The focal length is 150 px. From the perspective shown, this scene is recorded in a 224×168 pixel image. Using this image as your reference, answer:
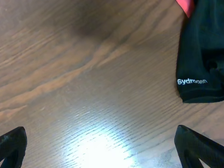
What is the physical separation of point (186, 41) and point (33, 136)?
30.2 centimetres

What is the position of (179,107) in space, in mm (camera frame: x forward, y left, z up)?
(262, -112, -40)

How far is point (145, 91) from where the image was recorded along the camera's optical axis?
0.851 feet

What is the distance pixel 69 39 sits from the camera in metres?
0.251

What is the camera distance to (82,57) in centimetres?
25.3

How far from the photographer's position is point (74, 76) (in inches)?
9.97

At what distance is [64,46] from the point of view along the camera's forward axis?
9.88 inches

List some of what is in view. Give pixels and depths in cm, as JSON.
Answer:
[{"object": "black garment", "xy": [213, 46], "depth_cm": 25.2}]

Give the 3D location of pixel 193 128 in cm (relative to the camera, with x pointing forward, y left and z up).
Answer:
(26.4, -13.6, -7.4)

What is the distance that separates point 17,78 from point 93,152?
183 mm

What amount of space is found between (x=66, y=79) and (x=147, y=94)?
139 mm

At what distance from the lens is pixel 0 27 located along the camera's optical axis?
245 mm

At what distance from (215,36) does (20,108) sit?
0.341 meters

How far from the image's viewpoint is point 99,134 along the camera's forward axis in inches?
10.15

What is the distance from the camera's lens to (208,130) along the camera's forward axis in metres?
0.265
